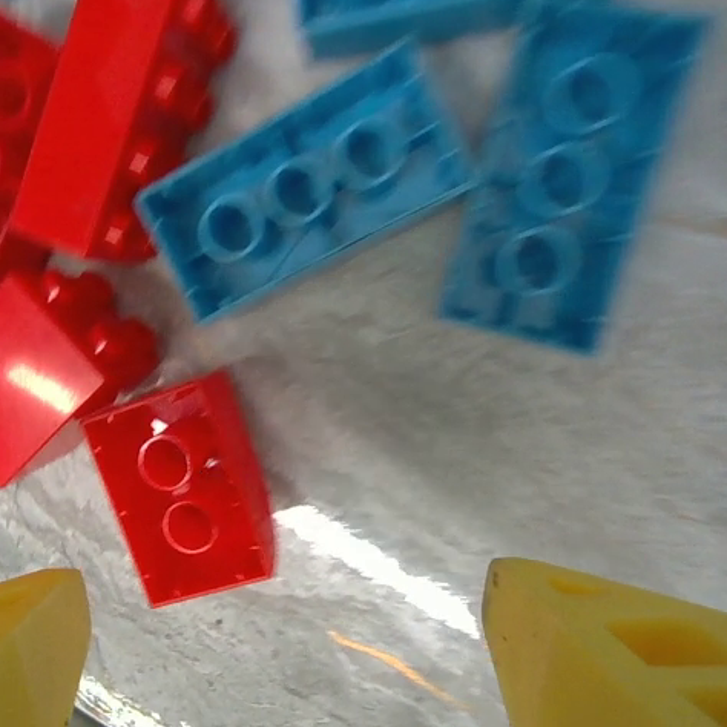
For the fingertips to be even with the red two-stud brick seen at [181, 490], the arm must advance 4 cm.
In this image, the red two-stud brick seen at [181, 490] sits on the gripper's left.
